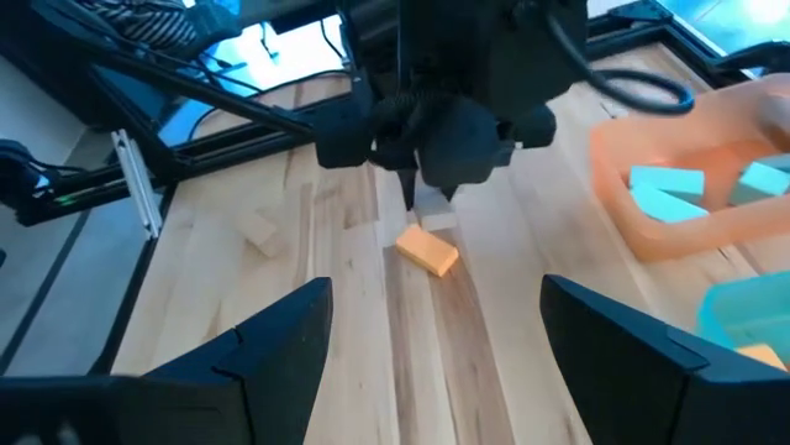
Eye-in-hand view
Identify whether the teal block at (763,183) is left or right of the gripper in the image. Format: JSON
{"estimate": "right"}
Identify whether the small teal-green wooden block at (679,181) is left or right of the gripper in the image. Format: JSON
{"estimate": "right"}
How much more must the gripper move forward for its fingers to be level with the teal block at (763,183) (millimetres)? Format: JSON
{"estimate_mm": 237}
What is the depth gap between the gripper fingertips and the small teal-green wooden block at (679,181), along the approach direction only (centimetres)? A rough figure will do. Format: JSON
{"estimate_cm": 27}
